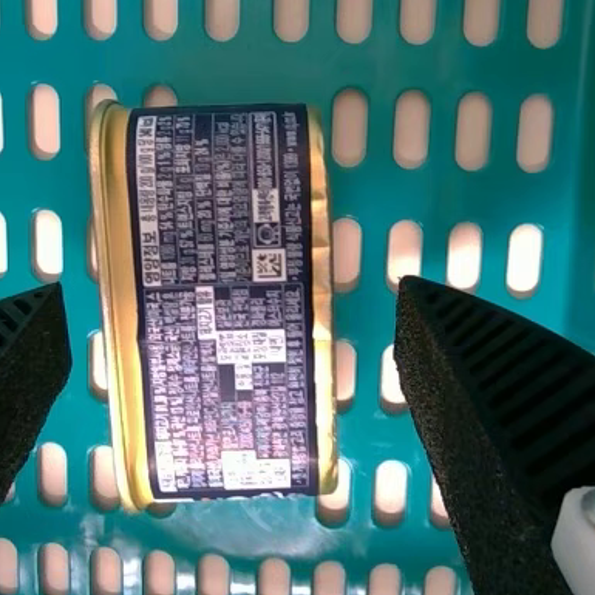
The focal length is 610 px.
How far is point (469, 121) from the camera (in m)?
0.176
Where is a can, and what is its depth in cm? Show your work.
Position in the image: (212, 212)
Edges: (202, 107), (234, 496)
Span in pixels = sqrt((234 - 202)^2 + (496 - 107)^2) = 390 px
Physical span ≈ 8.9 cm
Depth = focal length * physical span / span in pixels = 610 * 8.9 / 390 = 13.9 cm
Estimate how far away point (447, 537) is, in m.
0.194
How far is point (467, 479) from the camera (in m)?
0.094
